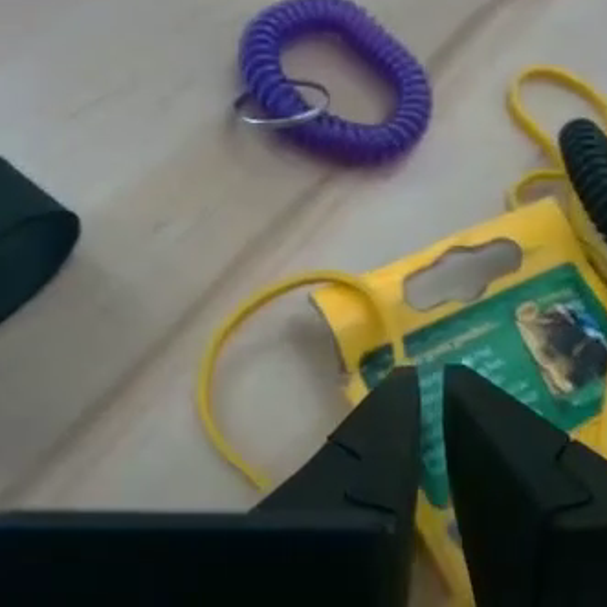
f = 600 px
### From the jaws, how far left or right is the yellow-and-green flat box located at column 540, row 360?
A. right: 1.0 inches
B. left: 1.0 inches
A.

